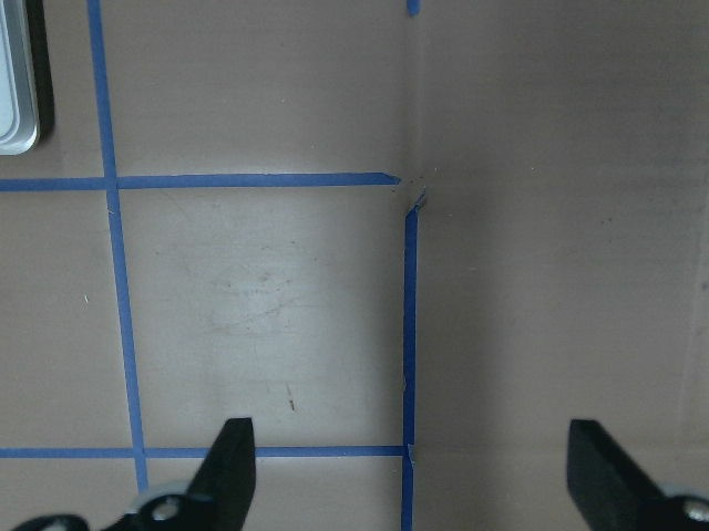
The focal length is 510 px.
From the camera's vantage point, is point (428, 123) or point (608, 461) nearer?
point (608, 461)

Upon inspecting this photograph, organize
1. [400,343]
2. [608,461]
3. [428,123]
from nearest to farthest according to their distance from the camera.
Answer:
[608,461], [428,123], [400,343]

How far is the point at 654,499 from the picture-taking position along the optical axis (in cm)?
10.8

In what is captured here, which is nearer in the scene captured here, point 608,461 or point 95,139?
point 608,461

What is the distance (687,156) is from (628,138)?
0.164 ft

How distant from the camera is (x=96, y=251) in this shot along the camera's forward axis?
41.9cm

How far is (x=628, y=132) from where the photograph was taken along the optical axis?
402 mm

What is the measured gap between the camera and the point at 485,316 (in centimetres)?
43.0

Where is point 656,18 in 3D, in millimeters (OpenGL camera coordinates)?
(225, 187, -387)

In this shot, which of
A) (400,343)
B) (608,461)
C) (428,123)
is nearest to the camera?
(608,461)

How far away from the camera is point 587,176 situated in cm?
40.9

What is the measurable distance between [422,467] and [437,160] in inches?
10.56

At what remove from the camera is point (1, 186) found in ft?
1.337

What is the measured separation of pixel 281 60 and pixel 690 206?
34.5 centimetres

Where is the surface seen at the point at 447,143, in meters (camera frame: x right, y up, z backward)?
(0.069, 0.096, -0.403)

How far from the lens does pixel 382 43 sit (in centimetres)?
38.9

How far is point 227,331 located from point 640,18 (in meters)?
0.408

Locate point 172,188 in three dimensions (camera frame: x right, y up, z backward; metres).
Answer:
(-0.150, 0.061, -0.410)

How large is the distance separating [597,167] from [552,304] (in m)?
0.116

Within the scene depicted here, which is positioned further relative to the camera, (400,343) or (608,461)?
(400,343)

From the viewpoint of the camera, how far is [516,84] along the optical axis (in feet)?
1.297

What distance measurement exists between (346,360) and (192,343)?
0.131m

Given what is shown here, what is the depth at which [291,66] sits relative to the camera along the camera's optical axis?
0.393 meters
